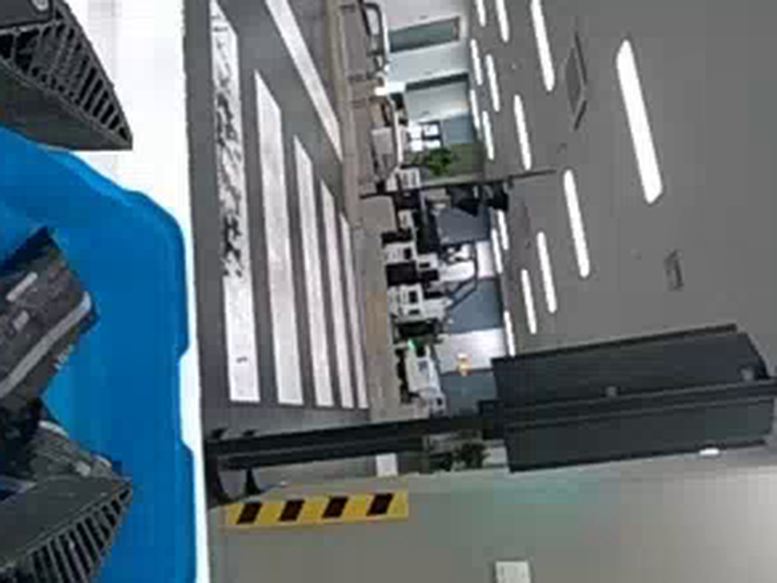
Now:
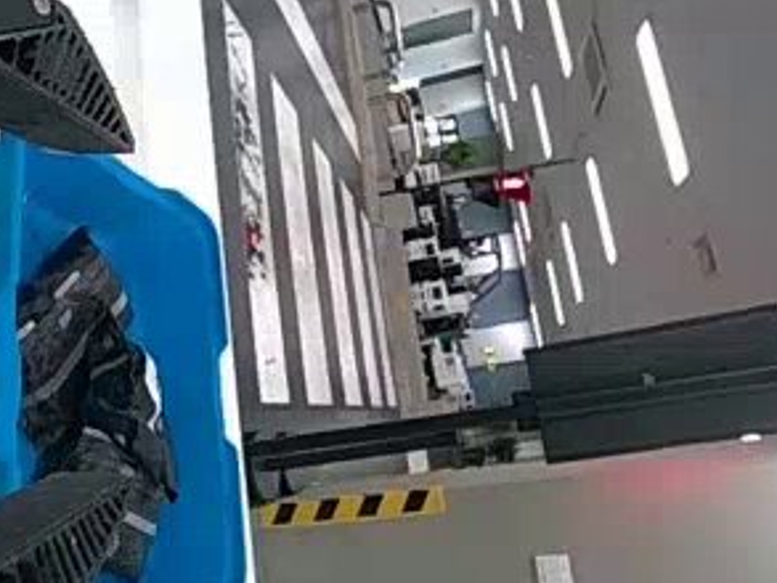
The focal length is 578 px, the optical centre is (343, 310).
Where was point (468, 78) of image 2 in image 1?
[452, 85]
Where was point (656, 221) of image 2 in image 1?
[628, 236]
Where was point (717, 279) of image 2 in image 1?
[682, 295]
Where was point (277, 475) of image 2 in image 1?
[243, 474]
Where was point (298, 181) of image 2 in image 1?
[278, 179]
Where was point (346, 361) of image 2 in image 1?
[318, 362]
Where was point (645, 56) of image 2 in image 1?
[623, 72]
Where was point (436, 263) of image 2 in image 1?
[413, 268]
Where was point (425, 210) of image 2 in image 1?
[405, 215]
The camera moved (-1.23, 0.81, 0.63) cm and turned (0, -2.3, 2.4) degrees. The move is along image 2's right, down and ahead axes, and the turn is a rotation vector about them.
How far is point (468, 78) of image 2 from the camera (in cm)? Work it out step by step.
In image 1: (452, 85)
Lens distortion: small
With the camera's turn undone = (452, 85) rotated by (0, 2.3, -2.4) degrees = (467, 78)
Disparity in x = 467 − 468 = -1 px, too small to triangulate
Depth ≈ 720.7 cm
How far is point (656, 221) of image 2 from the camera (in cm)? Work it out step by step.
In image 1: (628, 236)
Lens distortion: small
With the camera's turn undone = (628, 236) rotated by (0, 2.3, -2.4) degrees = (654, 222)
Disparity in x = 654 − 656 = -2 px, too small to triangulate
Depth ≈ 475.8 cm
